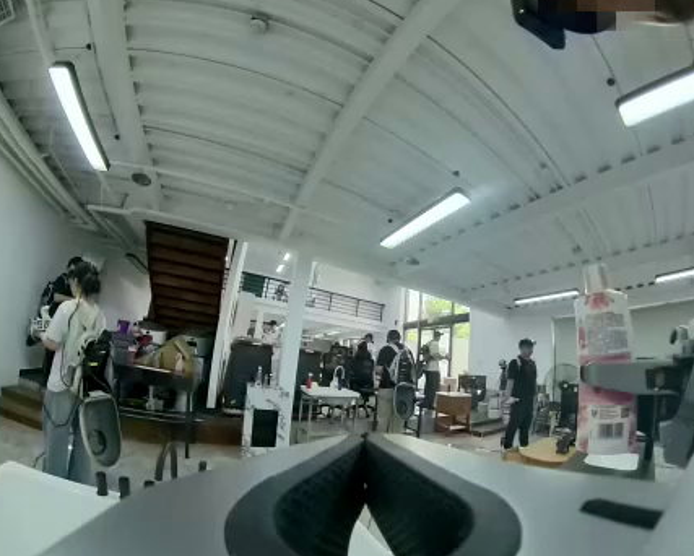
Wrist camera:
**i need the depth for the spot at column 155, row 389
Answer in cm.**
It's roughly 234 cm from the lens.

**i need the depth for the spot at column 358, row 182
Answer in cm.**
It's roughly 243 cm from the lens.

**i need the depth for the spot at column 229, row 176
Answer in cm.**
It's roughly 246 cm from the lens.

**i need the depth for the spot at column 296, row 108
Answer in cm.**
It's roughly 169 cm from the lens.

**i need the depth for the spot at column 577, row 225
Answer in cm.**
It's roughly 224 cm from the lens.

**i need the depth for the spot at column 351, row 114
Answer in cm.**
It's roughly 158 cm from the lens.

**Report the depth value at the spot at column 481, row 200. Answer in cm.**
Around 233 cm.

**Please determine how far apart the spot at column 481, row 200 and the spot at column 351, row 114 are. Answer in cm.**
approx 157 cm

